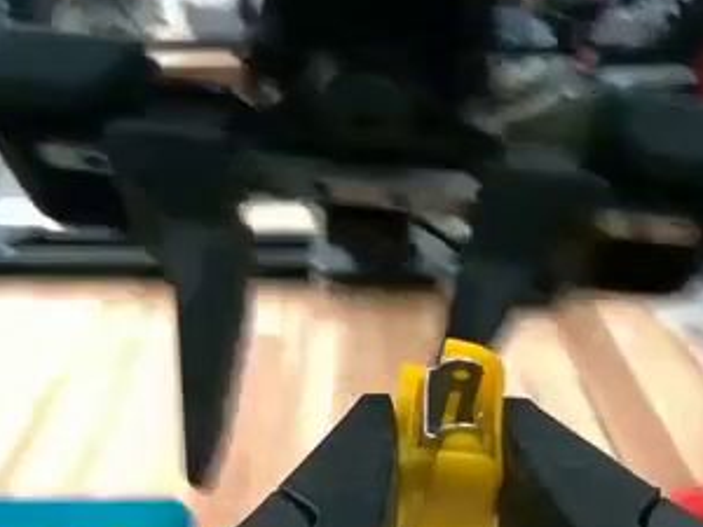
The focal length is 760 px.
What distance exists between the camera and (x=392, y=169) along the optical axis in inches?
7.66

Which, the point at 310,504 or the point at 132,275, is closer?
the point at 310,504

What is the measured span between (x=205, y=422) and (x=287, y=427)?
13.23 inches

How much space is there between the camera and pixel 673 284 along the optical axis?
7.93 inches

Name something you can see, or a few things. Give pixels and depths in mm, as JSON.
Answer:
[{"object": "yellow tape roll", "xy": [446, 457], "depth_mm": 92}]

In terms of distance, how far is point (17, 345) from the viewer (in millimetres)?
579

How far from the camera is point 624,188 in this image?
0.178 metres

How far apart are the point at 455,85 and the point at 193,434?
0.102 metres

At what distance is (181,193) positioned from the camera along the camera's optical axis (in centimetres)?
17.6

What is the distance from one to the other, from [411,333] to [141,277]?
0.836ft

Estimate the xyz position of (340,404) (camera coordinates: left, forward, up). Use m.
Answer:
(0.007, 0.510, -0.096)

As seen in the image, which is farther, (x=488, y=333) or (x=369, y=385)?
(x=369, y=385)

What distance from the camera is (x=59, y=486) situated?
435mm

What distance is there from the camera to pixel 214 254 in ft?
0.572

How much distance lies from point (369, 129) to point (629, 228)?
0.227ft

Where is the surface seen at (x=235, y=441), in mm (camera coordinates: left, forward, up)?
(73, 475, -113)

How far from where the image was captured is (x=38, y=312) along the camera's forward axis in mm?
626

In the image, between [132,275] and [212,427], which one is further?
[132,275]
